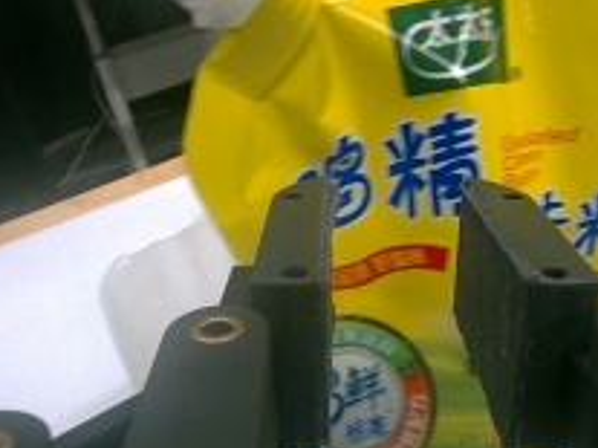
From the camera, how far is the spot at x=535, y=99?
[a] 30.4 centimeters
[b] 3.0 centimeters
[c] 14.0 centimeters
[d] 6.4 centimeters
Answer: c
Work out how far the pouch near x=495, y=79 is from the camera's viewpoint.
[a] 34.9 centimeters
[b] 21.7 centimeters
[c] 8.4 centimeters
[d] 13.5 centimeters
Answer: d
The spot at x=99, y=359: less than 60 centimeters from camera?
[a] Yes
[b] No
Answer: a
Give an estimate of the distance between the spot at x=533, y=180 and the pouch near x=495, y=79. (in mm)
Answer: 26 millimeters
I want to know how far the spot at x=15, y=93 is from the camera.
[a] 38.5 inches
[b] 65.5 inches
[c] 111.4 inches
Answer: b
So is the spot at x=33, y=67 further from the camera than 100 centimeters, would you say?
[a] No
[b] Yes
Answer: b
